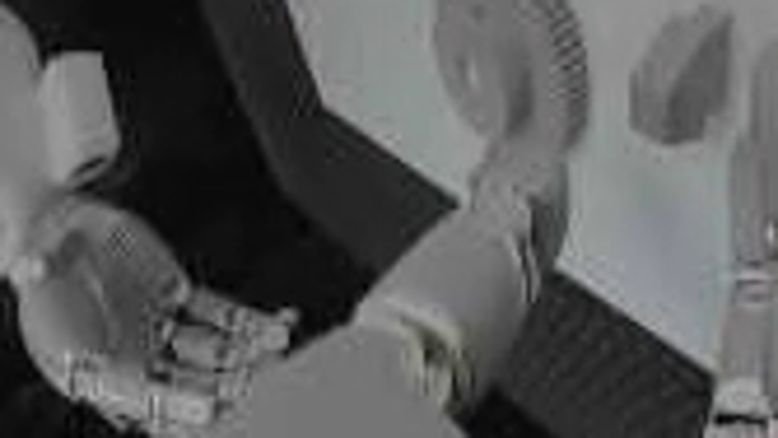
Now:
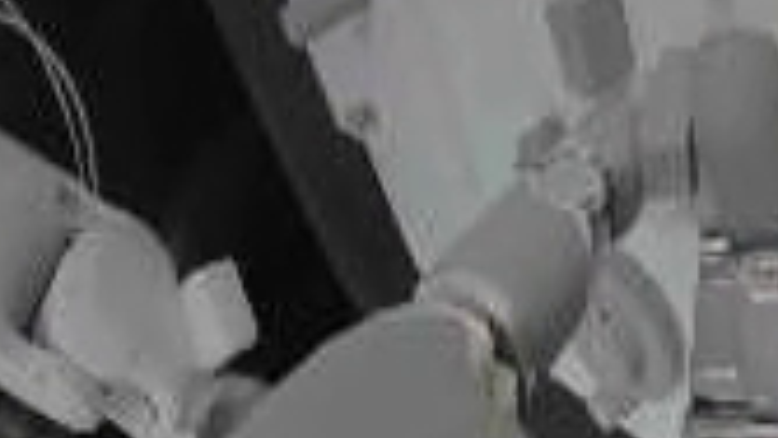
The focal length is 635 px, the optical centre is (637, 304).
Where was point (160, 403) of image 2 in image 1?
[9, 218]
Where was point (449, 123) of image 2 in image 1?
out of view
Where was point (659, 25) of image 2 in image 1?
out of view
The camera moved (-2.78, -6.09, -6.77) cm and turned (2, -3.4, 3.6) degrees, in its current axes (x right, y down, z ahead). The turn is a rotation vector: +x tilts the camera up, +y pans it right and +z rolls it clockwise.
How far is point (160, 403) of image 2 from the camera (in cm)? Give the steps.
Match in image 1: (9, 218)
Lens distortion: too large to triangulate
Depth: about 32.1 cm
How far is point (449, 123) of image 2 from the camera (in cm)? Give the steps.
Match in image 1: out of view, so can't triangulate
Depth: about 27.1 cm
